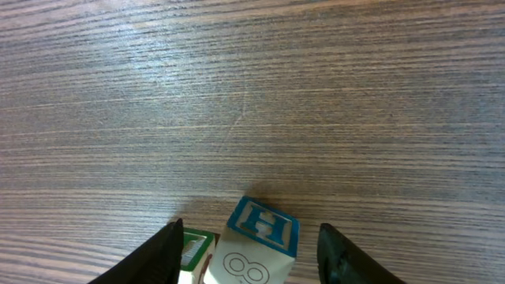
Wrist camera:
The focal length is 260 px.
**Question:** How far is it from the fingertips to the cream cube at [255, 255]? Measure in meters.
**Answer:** 0.009 meters

